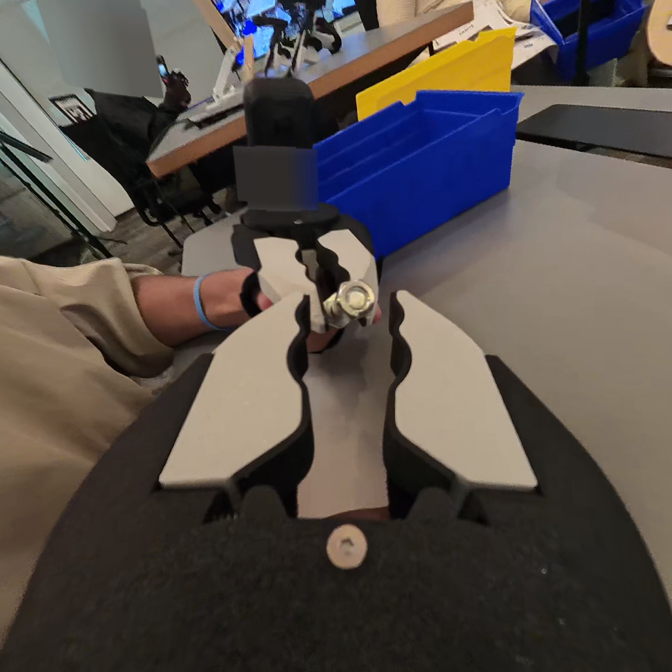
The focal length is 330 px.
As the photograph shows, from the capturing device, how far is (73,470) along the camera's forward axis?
10.78 inches

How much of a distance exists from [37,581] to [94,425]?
0.31m

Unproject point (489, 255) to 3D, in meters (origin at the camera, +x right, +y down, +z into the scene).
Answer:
(0.163, -0.086, 0.330)

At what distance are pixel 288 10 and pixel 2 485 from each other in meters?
3.74

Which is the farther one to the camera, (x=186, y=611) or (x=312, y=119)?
(x=312, y=119)

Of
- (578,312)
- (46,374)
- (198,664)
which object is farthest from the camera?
(46,374)

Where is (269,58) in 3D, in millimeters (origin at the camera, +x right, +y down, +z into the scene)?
(-240, -1041, 1176)

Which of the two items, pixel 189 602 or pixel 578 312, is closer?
pixel 189 602

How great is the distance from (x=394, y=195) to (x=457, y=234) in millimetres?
92

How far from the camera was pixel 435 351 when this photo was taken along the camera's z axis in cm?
9.3

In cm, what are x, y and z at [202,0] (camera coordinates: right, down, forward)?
(-35.8, -92.0, 86.4)

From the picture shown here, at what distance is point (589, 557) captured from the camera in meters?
0.05

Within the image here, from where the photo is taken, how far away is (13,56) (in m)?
3.40

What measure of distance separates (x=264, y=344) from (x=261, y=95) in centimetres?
18.5

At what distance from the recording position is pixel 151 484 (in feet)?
0.21

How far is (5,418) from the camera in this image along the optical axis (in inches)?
10.14

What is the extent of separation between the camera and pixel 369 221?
0.35 metres

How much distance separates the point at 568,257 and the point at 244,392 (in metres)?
0.33

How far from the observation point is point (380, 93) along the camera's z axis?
61.5 centimetres

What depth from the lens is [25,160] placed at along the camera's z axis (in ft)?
12.02

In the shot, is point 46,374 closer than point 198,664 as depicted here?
No

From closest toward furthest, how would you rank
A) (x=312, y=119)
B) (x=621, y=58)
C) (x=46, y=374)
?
(x=312, y=119) < (x=46, y=374) < (x=621, y=58)

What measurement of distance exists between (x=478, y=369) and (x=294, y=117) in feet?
0.69
